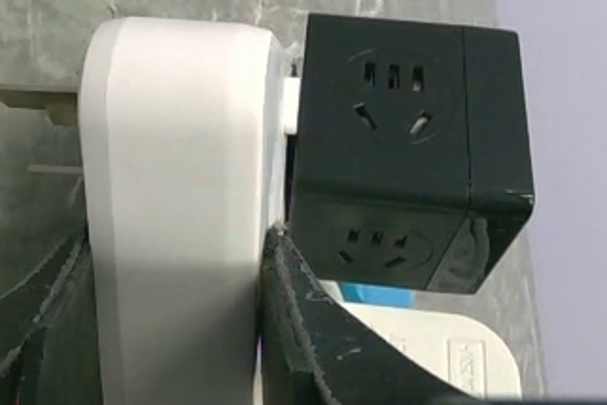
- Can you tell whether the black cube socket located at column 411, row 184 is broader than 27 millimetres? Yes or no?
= yes
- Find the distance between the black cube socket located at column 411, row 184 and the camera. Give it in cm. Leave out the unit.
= 17.8
